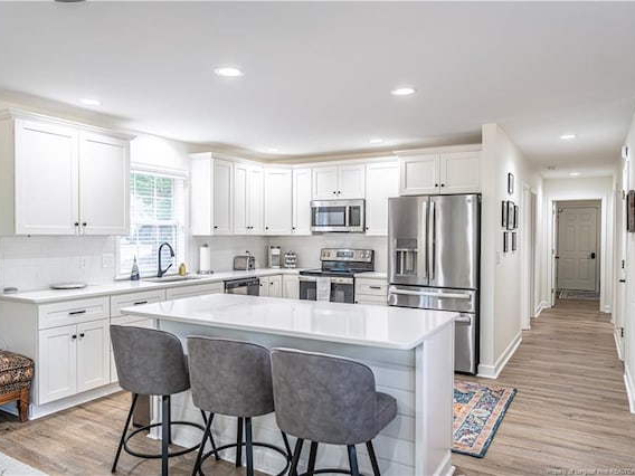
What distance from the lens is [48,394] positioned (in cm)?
355

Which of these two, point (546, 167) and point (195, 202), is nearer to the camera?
point (195, 202)

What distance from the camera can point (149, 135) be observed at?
200 inches

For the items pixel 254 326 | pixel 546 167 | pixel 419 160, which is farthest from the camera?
pixel 546 167

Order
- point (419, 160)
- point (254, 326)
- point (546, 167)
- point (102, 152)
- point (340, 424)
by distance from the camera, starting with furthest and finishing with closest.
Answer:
point (546, 167) > point (419, 160) > point (102, 152) > point (254, 326) > point (340, 424)

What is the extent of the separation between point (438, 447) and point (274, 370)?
1.10m

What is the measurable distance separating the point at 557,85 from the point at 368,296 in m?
2.98

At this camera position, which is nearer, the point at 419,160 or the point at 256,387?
the point at 256,387

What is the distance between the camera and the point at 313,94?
12.0 ft

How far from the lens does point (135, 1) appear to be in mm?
2174

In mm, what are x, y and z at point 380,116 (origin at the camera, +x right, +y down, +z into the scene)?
(575, -1107, 4340)

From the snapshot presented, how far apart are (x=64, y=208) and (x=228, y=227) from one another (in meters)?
2.11

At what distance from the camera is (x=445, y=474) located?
266cm

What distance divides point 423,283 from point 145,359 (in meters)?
3.10

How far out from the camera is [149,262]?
513 cm

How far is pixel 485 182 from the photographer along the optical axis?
468 cm

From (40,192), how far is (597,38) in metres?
3.99

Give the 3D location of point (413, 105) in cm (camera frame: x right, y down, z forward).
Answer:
(79, -110, 395)

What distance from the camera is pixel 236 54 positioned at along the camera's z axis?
2.82m

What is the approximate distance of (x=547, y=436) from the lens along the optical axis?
3298 millimetres

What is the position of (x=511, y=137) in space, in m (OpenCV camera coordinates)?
(2.13, -1.10, 5.26)

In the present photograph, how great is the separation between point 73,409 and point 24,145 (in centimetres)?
211

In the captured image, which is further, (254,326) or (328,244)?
(328,244)
